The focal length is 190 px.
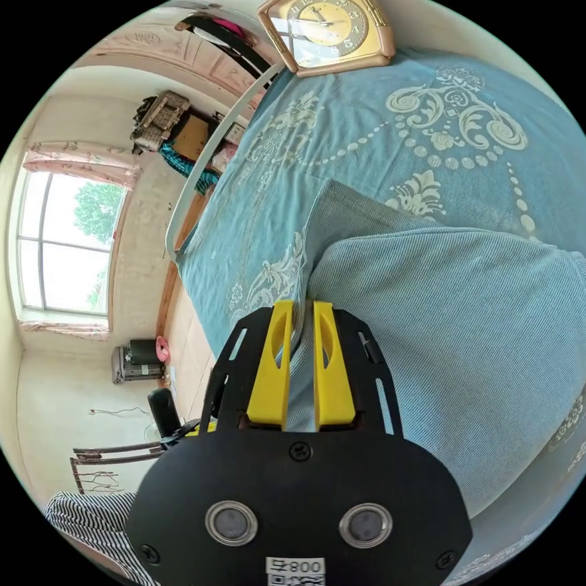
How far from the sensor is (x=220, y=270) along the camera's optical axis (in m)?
0.488

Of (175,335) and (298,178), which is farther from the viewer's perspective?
(175,335)

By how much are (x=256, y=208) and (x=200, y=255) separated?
297mm

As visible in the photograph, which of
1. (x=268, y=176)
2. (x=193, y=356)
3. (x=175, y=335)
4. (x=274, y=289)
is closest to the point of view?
(x=274, y=289)

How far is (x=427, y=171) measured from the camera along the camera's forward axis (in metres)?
0.190

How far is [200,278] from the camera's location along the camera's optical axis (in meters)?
0.573

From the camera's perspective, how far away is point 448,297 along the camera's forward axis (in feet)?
0.463

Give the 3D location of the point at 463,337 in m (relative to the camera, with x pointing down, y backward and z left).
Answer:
(0.040, -0.129, -0.164)

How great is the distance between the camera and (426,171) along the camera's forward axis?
7.54 inches

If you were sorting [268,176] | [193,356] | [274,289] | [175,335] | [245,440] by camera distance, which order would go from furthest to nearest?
[175,335] → [193,356] → [268,176] → [274,289] → [245,440]

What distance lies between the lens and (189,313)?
237.4 centimetres

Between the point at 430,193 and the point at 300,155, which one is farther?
the point at 300,155

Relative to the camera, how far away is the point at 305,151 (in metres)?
0.349

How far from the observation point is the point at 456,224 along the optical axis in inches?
6.34

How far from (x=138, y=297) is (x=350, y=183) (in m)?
3.793

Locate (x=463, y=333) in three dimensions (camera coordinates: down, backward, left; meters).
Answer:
(0.036, -0.130, -0.164)

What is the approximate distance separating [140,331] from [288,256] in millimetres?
4243

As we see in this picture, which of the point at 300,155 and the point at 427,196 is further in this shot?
the point at 300,155

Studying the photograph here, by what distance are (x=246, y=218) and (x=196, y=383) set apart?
8.027 ft

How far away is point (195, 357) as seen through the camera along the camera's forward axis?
2.156 m

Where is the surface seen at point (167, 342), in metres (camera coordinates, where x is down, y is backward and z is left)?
(0.963, -3.261, 2.615)

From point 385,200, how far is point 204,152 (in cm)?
68.3

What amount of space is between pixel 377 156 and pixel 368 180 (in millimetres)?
53
